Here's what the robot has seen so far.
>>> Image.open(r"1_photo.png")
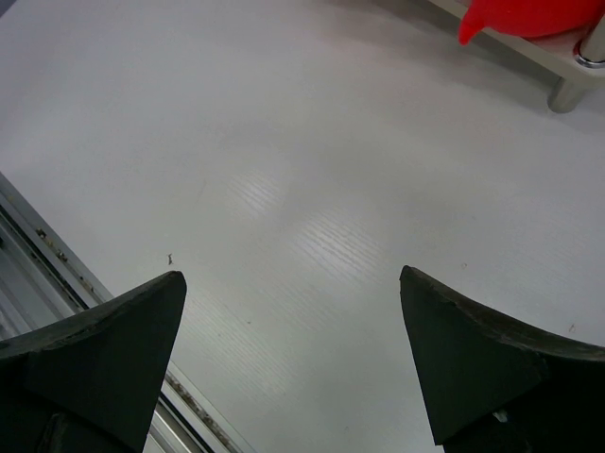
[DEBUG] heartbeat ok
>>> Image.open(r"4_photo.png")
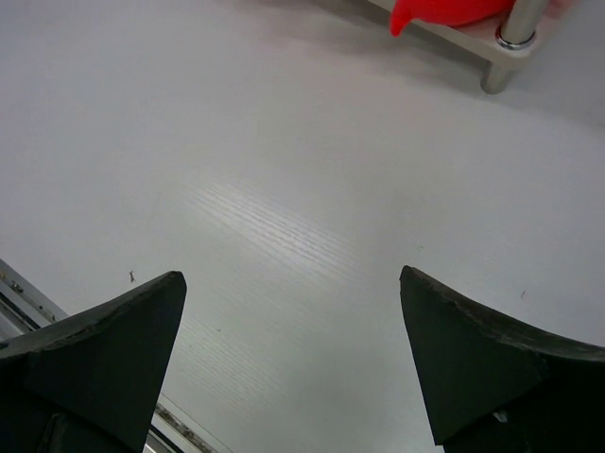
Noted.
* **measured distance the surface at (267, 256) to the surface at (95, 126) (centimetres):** 29
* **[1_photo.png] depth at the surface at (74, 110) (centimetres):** 51
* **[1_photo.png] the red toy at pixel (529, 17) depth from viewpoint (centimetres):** 28
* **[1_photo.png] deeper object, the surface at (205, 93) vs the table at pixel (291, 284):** surface at (205, 93)
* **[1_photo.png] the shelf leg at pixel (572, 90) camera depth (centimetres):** 32
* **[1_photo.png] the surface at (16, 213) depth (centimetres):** 48
